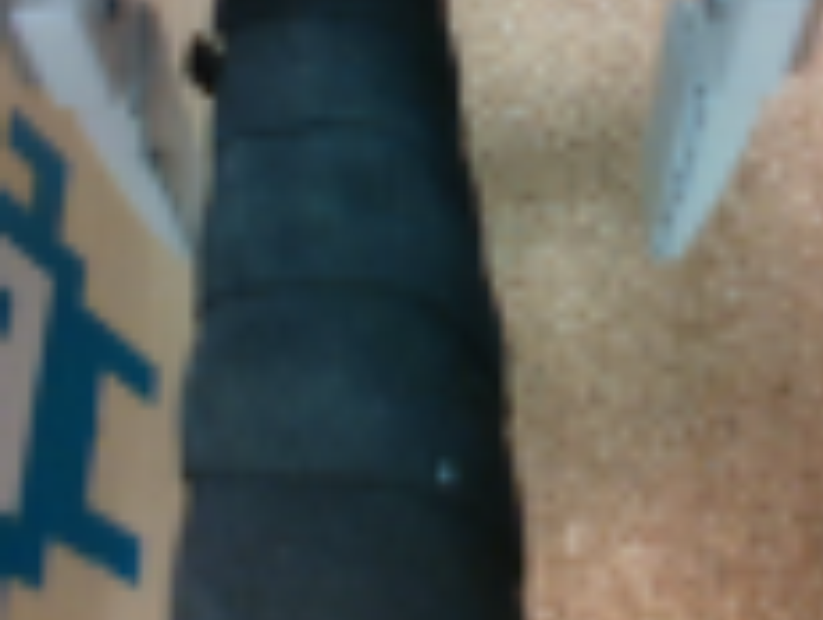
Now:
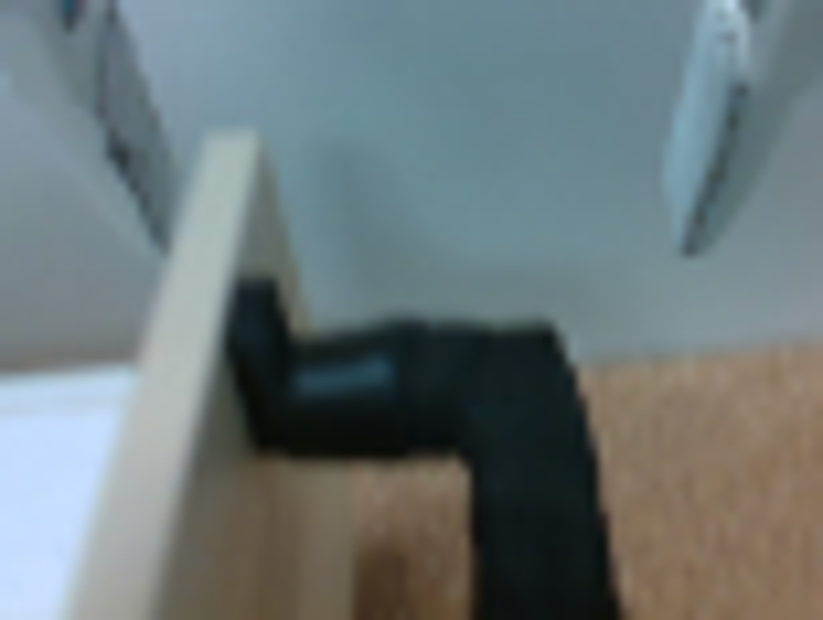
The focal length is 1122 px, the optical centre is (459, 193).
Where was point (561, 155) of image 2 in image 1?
out of view
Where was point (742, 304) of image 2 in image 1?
out of view
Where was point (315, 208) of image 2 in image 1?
out of view
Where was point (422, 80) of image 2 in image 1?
out of view
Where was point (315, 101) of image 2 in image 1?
out of view
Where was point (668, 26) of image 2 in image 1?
out of view
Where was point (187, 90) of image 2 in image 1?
out of view
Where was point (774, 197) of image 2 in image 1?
out of view
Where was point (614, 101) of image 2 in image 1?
out of view
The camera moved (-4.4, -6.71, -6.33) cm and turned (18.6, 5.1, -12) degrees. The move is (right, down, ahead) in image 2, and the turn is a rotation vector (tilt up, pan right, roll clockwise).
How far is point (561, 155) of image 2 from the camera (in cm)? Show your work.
Same point in image 1: out of view, so can't triangulate
Depth by eye ≈ 43.0 cm
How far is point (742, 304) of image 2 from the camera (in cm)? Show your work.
Same point in image 1: out of view, so can't triangulate
Depth by eye ≈ 47.3 cm
